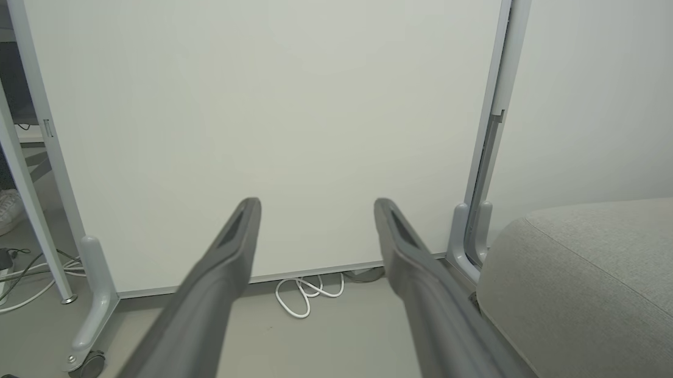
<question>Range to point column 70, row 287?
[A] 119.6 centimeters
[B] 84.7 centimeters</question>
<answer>[B] 84.7 centimeters</answer>
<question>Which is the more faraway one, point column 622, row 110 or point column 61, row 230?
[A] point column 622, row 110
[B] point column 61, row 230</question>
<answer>[B] point column 61, row 230</answer>
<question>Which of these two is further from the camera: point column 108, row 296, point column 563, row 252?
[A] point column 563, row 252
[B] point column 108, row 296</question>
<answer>[B] point column 108, row 296</answer>
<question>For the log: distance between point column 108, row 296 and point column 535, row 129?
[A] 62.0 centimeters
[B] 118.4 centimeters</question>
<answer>[B] 118.4 centimeters</answer>
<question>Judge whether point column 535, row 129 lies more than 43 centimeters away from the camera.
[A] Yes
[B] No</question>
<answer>[A] Yes</answer>
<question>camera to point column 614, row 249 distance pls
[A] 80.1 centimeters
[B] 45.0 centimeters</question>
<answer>[B] 45.0 centimeters</answer>
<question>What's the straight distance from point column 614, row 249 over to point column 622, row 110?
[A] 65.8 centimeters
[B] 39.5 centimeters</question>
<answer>[A] 65.8 centimeters</answer>
